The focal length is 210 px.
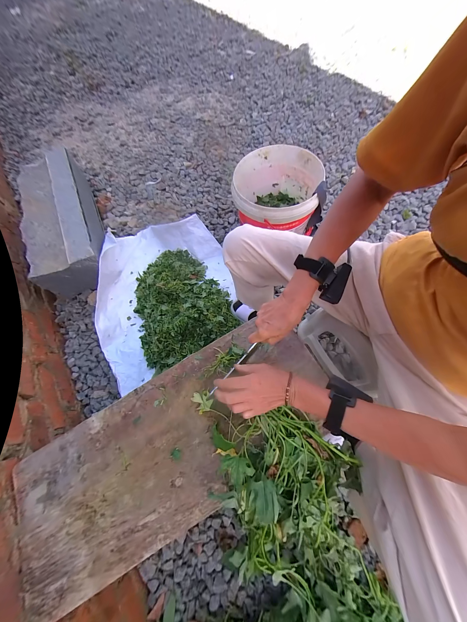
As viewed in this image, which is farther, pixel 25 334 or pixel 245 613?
pixel 25 334

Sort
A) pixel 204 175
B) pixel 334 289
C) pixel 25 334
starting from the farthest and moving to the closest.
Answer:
1. pixel 204 175
2. pixel 25 334
3. pixel 334 289

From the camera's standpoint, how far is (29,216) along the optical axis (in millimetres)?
883

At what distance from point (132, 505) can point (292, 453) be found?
350 millimetres

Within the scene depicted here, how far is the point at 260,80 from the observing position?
157.6cm

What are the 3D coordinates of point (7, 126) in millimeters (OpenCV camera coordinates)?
(-1742, -1426, 1609)

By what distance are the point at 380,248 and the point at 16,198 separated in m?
1.903

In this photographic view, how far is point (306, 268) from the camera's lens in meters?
0.349

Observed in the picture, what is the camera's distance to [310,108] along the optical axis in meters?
1.395

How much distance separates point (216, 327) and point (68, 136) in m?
1.858

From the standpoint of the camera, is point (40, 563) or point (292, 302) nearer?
point (292, 302)

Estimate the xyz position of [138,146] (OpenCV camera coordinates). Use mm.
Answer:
(-629, -1092, 1381)

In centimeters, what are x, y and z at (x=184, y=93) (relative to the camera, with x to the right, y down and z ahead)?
(-36.3, -161.5, 154.6)

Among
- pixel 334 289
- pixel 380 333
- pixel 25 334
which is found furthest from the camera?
pixel 25 334

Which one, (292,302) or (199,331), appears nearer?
(292,302)

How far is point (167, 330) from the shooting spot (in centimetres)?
78.1

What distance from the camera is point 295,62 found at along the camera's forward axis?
1.637m

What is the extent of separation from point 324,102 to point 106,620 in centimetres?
249.7

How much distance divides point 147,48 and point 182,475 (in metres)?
3.027

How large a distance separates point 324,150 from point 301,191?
0.622 meters

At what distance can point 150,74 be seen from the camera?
1.677 m

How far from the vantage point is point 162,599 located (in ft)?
1.944

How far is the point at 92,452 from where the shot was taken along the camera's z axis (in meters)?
0.476
